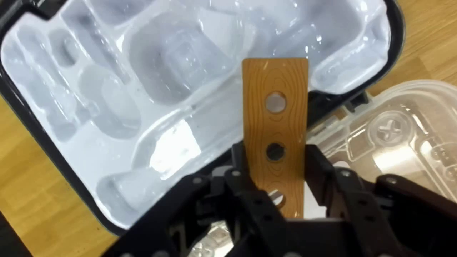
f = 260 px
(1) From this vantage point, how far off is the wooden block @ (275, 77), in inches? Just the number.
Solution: 6
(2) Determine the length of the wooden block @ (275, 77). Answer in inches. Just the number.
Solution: 3
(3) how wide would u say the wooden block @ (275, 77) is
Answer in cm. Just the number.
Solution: 4
